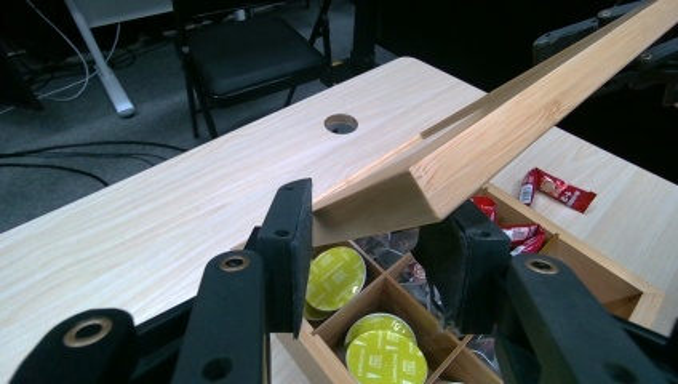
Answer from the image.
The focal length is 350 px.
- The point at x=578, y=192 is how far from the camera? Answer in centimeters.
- 40.1 cm.
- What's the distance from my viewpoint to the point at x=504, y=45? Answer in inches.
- 44.8 in.
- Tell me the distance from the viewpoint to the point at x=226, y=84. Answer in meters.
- 0.970 m.
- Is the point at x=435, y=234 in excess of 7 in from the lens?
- No.
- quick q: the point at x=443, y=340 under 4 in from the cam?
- No.
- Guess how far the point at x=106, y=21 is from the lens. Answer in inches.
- 62.2 in.
